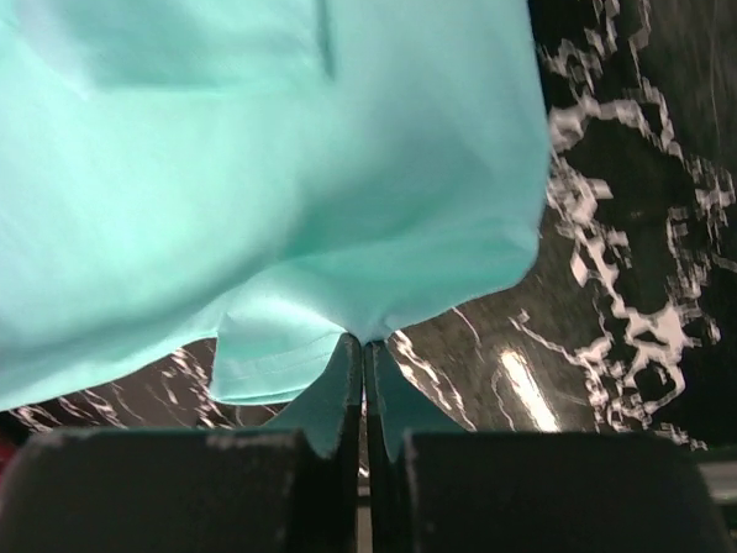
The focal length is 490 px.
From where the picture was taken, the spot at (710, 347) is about 236 mm away.
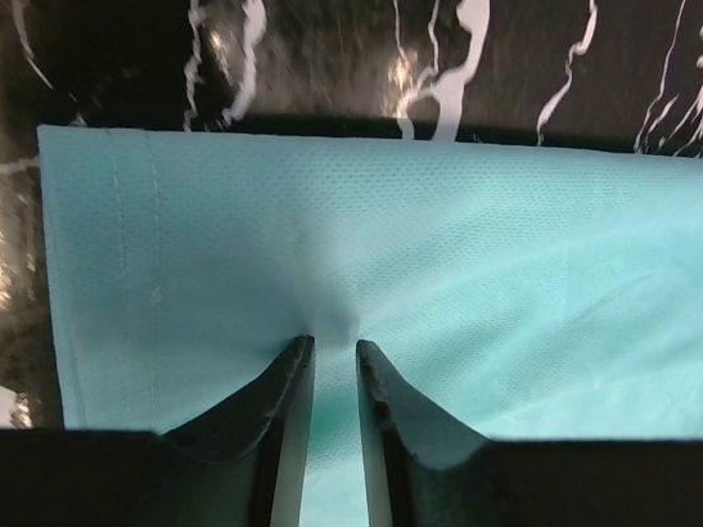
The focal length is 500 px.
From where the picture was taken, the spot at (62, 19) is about 85 mm away.
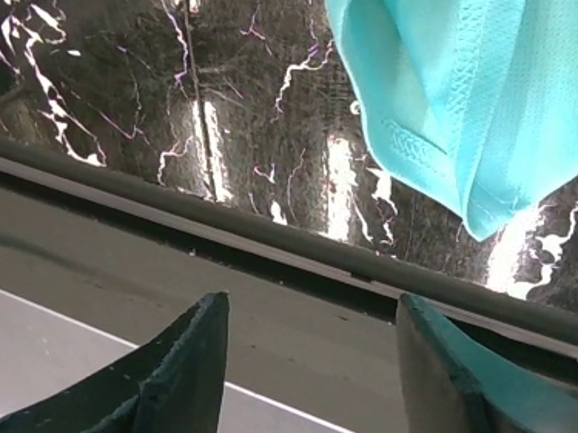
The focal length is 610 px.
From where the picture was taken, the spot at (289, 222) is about 269 mm away.
